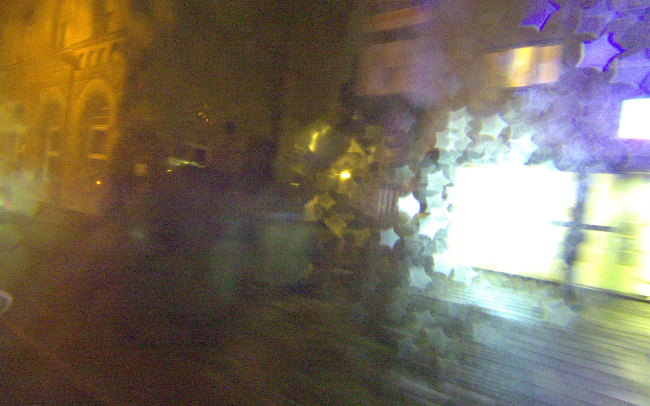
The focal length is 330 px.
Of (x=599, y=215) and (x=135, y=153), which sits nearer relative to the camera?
(x=599, y=215)

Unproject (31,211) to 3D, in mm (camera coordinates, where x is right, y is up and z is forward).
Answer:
(-8868, 6, 10040)

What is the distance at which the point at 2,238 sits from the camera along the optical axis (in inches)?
269

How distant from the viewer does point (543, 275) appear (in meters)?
8.66

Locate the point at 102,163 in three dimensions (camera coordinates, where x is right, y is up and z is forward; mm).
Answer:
(-6378, 1345, 9518)

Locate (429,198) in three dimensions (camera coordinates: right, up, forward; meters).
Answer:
(3.08, 0.39, 9.95)

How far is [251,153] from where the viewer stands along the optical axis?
566 inches

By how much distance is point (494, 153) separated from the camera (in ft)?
30.0

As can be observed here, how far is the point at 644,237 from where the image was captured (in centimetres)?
772

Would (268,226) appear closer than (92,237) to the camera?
Yes

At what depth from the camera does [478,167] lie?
9.71m

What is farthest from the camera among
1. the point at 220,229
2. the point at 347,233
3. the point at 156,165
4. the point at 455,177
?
the point at 347,233

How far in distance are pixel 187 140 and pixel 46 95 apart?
225 inches

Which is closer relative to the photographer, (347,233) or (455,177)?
(455,177)

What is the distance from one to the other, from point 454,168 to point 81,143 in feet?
39.9

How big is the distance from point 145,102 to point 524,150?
11067 millimetres

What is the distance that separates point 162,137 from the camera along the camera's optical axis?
1095cm

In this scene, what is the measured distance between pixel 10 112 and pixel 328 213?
14499 millimetres

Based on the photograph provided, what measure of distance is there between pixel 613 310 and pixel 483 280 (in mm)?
2356

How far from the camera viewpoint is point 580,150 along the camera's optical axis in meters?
8.20

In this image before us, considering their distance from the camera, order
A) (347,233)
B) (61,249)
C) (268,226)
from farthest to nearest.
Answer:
(347,233)
(61,249)
(268,226)

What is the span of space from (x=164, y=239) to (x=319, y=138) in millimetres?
15500

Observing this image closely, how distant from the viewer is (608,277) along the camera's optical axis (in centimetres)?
799
